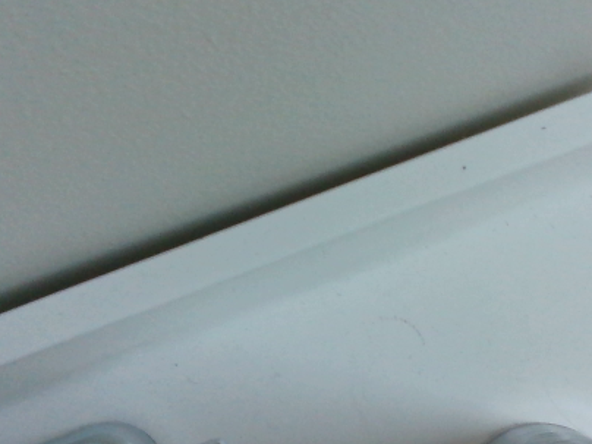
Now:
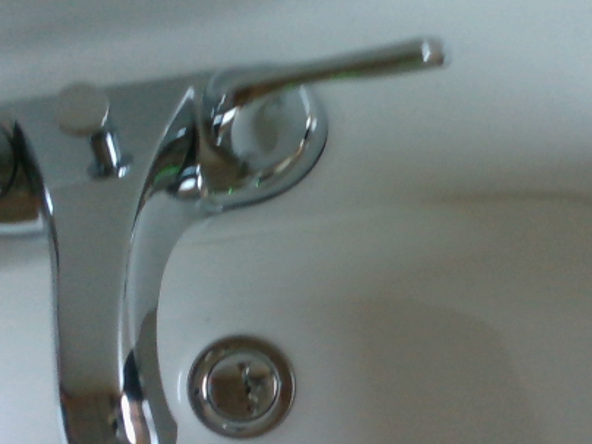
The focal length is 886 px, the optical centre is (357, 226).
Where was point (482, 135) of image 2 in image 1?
out of view
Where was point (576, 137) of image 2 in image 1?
[384, 436]
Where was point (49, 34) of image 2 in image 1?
out of view
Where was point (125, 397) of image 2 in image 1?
out of view
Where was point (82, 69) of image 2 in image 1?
out of view
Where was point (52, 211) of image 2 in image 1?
out of view
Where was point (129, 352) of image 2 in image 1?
out of view
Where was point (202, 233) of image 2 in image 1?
out of view
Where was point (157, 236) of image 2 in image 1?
out of view
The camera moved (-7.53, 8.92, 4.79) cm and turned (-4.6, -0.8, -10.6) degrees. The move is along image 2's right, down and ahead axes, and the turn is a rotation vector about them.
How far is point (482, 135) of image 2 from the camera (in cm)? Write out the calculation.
Same point in image 1: out of view, so can't triangulate
Depth: about 31.8 cm
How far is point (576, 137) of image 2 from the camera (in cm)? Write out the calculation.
Same point in image 1: (384, 436)
Lens distortion: small
Without the rotation = (384, 436) rotated by (4.6, 0.8, 10.6) degrees = (364, 365)
Shift in y = 365 - 137 = 228 px
Pixels from centre = 365 - 226 = 139 px
Depth = (focal length * move down - pixels from centre * move ahead) / shift = (886 * 8.92 - 139 * 4.79) / 228 = (7903.12 - 665.81) / 228 = 7237.31 / 228 = 31.7 cm
